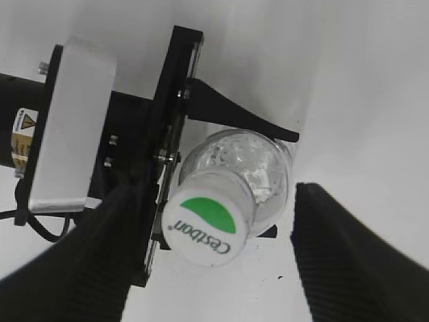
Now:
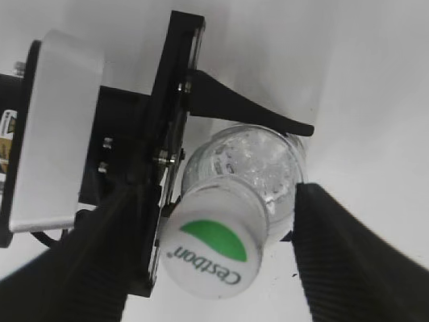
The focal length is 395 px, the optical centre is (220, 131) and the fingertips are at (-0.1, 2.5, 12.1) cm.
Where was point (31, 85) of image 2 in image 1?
[54, 82]
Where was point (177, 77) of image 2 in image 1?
[177, 84]
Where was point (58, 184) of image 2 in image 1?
[73, 170]
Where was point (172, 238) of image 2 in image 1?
[172, 213]
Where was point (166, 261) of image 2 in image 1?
[167, 233]
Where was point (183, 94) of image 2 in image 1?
[182, 100]
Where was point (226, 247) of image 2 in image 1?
[218, 221]
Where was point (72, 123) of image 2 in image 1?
[88, 117]
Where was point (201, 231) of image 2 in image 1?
[198, 207]
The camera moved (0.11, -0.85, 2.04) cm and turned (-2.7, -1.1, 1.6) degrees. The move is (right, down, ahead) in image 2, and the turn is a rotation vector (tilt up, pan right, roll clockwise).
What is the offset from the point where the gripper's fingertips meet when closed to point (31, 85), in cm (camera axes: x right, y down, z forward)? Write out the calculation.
Match in image 1: (54, 82)
Lens distortion: small
Corrected for the turn = (54, 82) rotated by (2.7, 1.1, -1.6) degrees = (60, 68)
Disparity in x = 60 − 31 = 29 px
Pixels from centre = 60 − 220 = -160 px
Depth = (focal length × move right − pixels from centre × move ahead) / disparity = (395 × 0.11 − (-160) × 2.04) / 29 = (43.45 − (-326.4)) / 29 = 369.85 / 29 = 12.8 cm
Right of the camera = (x − centre x) × depth / focal length = (31 − 220) × 12.8 / 395 = -6.1 cm
Down from the camera = (y − centre y) × depth / focal length = (85 − 131) × 12.8 / 395 = -1.5 cm
From the fingertips = (right, down, depth) − fingertips = (-6.1, -1.5, 12.8) − (-0.1, 2.5, 12.1) = (-6.0, -4.0, 0.7) cm
Would the fingertips close on that exact spot? no
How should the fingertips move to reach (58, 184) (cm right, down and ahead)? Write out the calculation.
Match in image 1: (73, 170)
Lens distortion: small
Corrected for the turn = (73, 170) rotated by (2.7, 1.1, -1.6) degrees = (83, 155)
Disparity in y = 155 − 184 = -29 px
Pixels from centre = 155 − 131 = 24 px
Depth = (focal length × move down − pixels from centre × move ahead) / disparity = (395 × (-0.85) − 24 × 2.04) / (-29) = (-335.75 − 48.96) / (-29) = -384.71 / (-29) = 13.3 cm
Right of the camera = (x − centre x) × depth / focal length = (58 − 220) × 13.3 / 395 = -5.5 cm
Down from the camera = (y − centre y) × depth / focal length = (184 − 131) × 13.3 / 395 = 1.8 cm
From the fingertips = (right, down, depth) − fingertips = (-5.5, 1.8, 13.3) − (-0.1, 2.5, 12.1) = (-5.4, -0.7, 1.2) cm
Would the fingertips close on that exact spot? no
